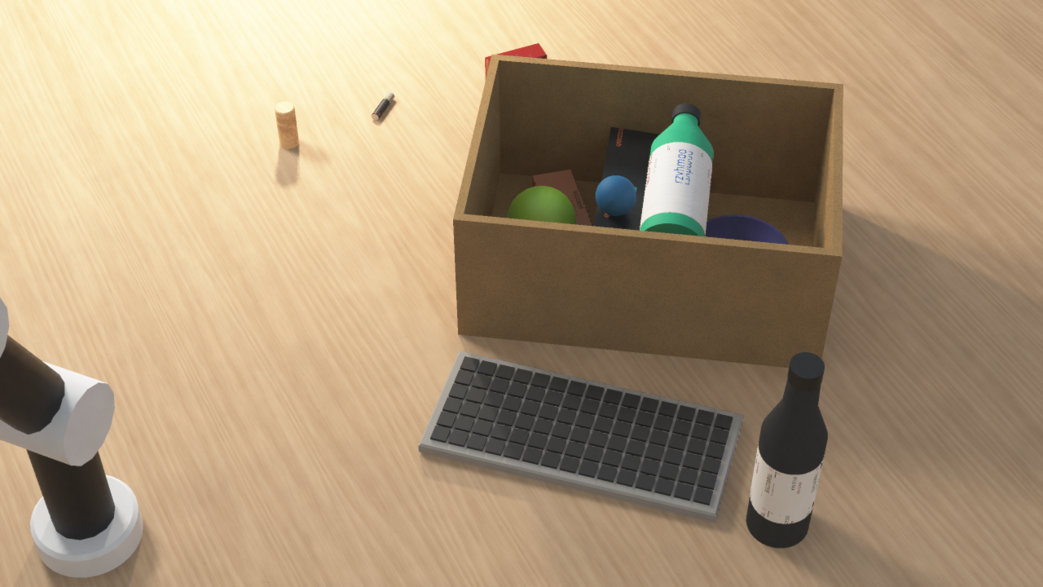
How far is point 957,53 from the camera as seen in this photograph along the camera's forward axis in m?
2.083

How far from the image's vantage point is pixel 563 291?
5.548 ft

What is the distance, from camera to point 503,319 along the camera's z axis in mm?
1735

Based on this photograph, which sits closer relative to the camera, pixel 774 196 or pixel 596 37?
pixel 774 196

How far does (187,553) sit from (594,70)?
667mm

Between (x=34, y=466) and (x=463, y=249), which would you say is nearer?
(x=34, y=466)

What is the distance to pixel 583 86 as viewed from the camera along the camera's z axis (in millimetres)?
1817

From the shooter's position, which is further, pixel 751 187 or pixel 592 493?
pixel 751 187

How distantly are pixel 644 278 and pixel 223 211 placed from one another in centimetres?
52.1

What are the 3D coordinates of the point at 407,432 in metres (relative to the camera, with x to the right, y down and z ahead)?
(-0.114, 0.140, 1.672)

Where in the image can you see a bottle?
(789,458)

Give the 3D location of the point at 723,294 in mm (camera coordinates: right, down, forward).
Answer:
(202, 1, 1663)

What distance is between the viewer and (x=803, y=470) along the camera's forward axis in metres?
1.488

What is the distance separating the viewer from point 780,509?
1531 millimetres

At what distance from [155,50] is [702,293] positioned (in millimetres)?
828

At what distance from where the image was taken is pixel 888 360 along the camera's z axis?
1736 millimetres

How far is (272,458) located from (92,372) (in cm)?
22.8

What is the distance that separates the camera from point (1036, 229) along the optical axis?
1868 millimetres
